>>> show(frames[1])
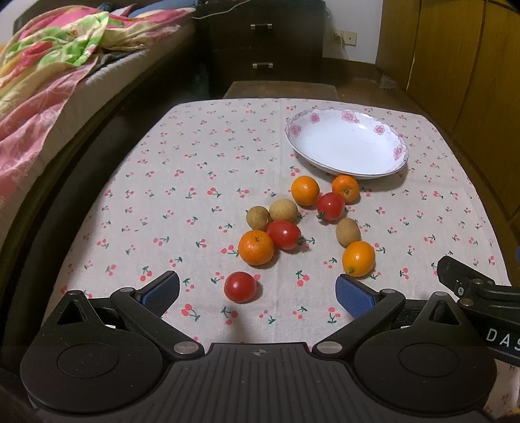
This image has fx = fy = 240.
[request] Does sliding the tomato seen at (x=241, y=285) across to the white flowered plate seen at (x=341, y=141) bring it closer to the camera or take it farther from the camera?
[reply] Farther
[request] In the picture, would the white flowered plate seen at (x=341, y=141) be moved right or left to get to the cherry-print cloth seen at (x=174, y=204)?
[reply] Left
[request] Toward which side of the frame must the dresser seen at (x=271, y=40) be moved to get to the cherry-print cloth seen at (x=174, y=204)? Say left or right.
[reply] Left
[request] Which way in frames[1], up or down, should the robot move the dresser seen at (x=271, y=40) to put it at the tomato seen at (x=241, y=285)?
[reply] Down
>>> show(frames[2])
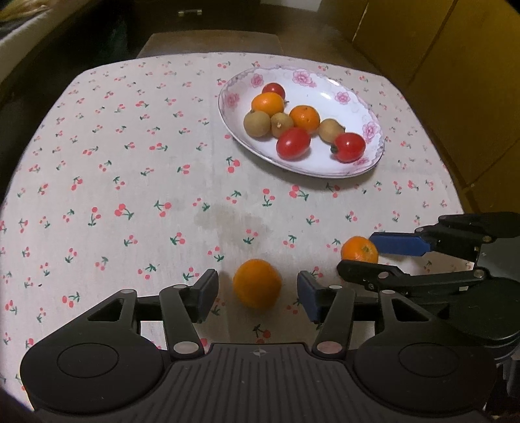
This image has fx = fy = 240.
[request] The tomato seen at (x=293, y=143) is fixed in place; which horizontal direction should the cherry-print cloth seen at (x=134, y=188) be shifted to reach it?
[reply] Right
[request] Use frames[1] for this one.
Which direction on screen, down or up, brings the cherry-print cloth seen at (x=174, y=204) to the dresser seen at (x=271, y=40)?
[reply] Up
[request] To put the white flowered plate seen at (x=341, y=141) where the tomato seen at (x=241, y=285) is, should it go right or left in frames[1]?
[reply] Left
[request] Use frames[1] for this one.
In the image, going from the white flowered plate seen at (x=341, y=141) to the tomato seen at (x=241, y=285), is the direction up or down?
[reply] Down
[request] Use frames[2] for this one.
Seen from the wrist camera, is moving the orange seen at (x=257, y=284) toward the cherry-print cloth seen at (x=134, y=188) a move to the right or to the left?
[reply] Left
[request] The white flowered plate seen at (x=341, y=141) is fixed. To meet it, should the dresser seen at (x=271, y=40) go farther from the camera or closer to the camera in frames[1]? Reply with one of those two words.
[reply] Closer
